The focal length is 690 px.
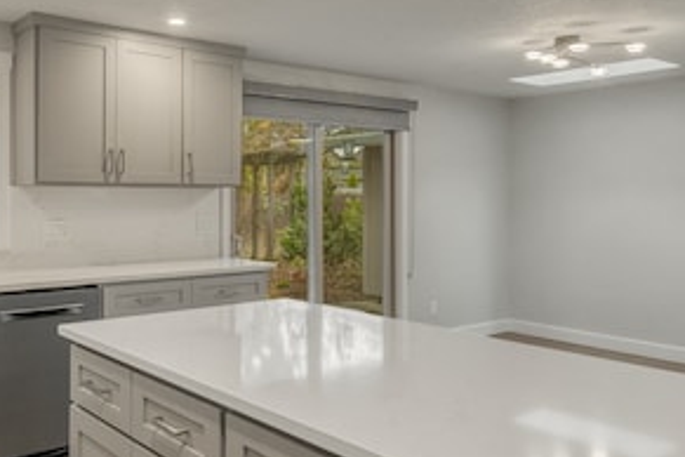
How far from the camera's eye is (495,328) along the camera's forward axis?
694 cm

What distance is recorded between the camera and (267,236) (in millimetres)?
5170

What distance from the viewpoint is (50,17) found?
3.48 metres

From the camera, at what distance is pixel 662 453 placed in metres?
1.23

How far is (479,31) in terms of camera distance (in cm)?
416

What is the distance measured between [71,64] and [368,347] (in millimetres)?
2572

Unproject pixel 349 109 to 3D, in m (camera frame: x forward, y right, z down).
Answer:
(5.47, 0.03, -0.95)

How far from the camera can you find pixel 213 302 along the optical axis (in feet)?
13.0

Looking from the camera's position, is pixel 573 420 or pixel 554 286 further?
pixel 554 286

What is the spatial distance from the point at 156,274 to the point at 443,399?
2.54 m

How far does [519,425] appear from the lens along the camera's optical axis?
1339mm

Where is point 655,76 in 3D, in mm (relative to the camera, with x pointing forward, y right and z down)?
(5819, 2449, -1229)

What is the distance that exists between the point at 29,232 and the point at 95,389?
2.09 meters

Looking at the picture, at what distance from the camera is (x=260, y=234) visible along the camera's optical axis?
201 inches

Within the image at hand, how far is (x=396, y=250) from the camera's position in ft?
19.6

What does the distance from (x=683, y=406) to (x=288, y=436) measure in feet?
2.58

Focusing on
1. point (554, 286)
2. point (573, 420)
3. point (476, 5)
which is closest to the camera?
point (573, 420)

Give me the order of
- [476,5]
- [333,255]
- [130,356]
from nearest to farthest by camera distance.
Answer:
[130,356] < [476,5] < [333,255]

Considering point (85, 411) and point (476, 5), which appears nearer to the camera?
point (85, 411)

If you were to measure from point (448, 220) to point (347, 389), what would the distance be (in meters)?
4.96

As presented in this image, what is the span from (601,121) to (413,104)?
1705 millimetres

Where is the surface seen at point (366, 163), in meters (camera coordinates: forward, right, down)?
(5.92, 0.17, -0.56)

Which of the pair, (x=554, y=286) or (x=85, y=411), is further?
(x=554, y=286)
